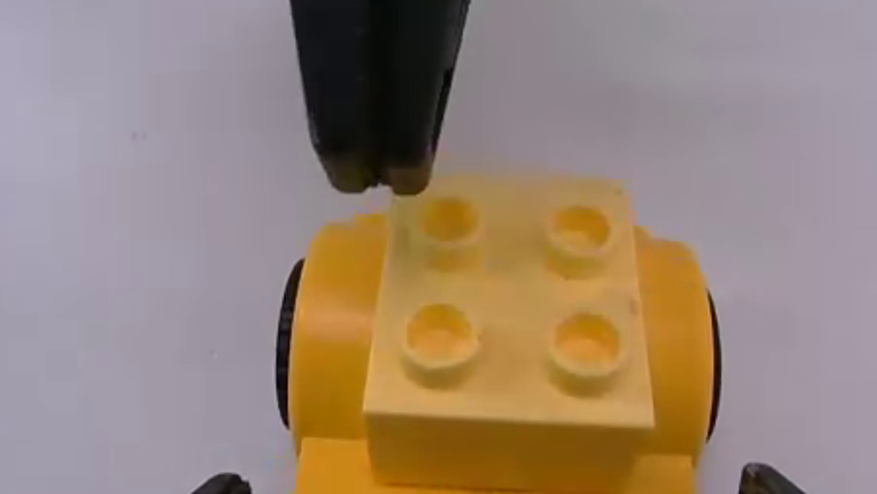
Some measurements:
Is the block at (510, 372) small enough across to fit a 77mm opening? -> Yes.
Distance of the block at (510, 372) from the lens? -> 85mm.
